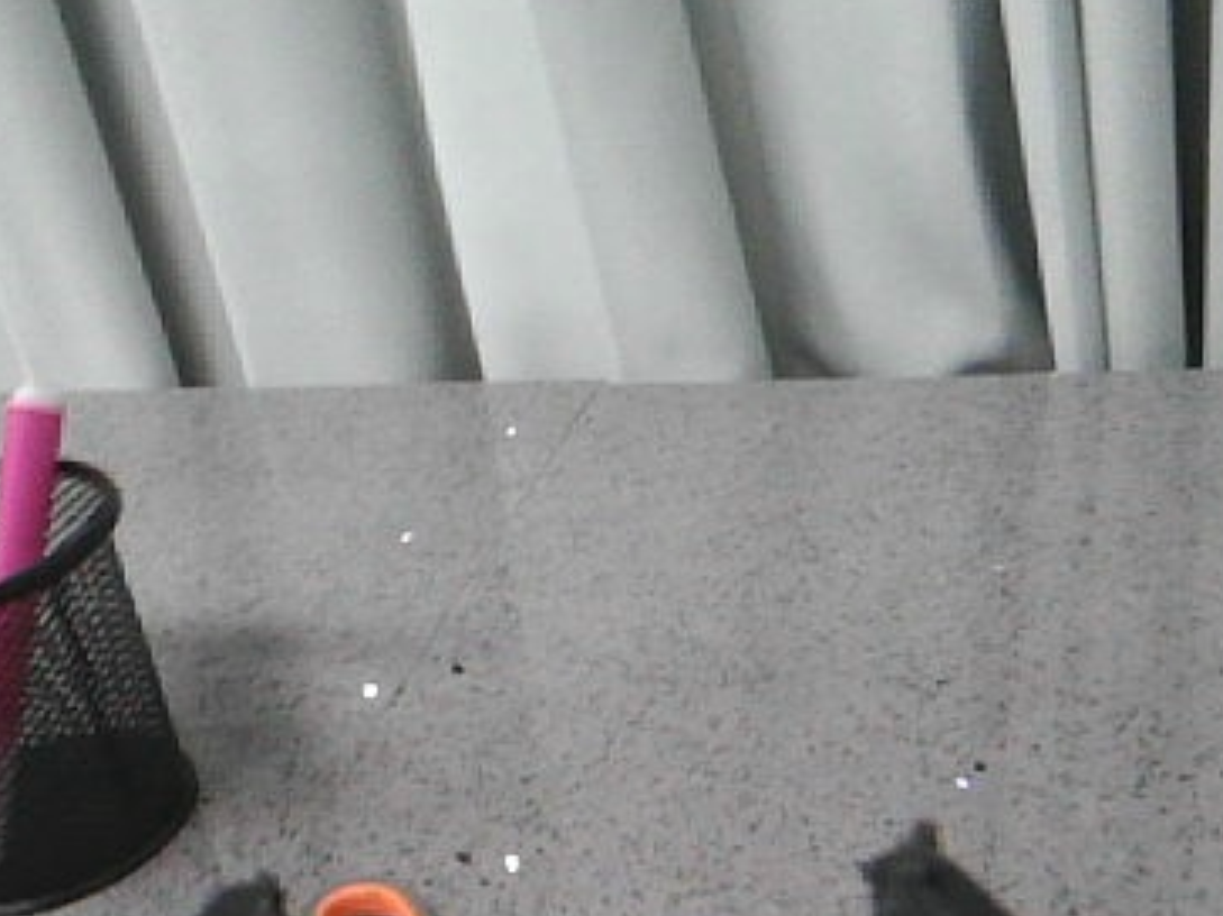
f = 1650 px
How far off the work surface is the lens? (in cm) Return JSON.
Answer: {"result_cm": 27}
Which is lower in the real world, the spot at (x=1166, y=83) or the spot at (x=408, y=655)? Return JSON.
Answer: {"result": "spot at (x=408, y=655)"}
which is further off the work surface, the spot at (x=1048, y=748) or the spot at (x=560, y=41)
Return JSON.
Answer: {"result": "spot at (x=560, y=41)"}
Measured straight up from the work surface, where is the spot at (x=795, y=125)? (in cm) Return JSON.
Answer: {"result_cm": 9}
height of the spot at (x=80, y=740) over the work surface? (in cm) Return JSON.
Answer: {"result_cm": 4}
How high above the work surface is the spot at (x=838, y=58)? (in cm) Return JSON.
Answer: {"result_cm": 12}
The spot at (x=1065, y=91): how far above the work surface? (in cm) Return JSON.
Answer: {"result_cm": 10}
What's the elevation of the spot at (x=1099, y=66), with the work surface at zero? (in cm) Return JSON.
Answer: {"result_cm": 11}
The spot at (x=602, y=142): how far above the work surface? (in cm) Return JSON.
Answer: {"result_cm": 10}
